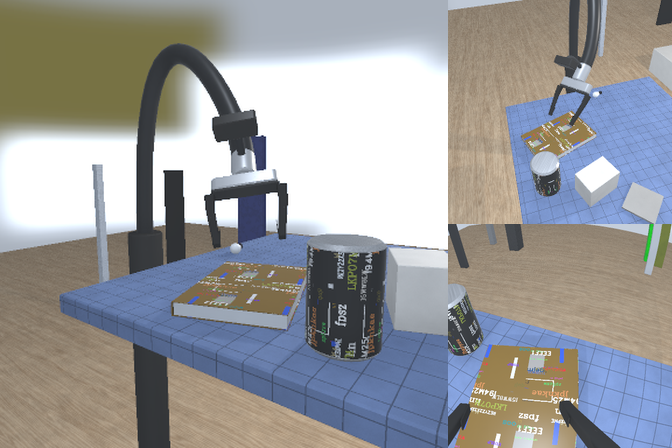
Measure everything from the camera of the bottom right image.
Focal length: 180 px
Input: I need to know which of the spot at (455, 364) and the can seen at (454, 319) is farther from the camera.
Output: Of the spot at (455, 364) and the can seen at (454, 319), the one with the larger depth is the spot at (455, 364).
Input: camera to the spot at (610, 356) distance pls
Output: From the lens, the spot at (610, 356) is about 11.4 inches away.
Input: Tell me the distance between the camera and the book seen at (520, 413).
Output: The camera is separated from the book seen at (520, 413) by 8.0 inches.
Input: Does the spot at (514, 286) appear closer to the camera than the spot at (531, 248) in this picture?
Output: yes
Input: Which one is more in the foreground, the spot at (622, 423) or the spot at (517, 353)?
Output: Of the spot at (622, 423) and the spot at (517, 353), nearest the camera position is the spot at (622, 423).
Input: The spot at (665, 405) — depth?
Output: The distance between the lens and the spot at (665, 405) is 9.1 inches.
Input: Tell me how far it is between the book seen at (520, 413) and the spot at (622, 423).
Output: The vector from the book seen at (520, 413) to the spot at (622, 423) has a length of 5.5 inches.
